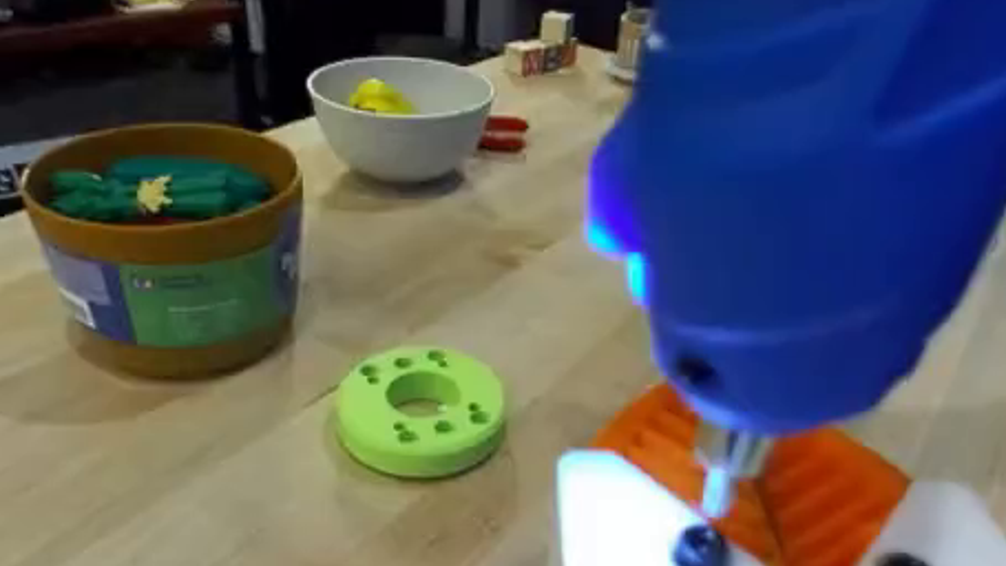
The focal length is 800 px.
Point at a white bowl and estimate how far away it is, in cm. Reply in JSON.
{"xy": [405, 149], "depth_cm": 62.0}
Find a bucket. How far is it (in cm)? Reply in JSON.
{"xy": [175, 290], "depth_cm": 40.1}
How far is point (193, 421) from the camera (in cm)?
41.7
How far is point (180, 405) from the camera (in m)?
0.427
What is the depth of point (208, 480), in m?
0.385
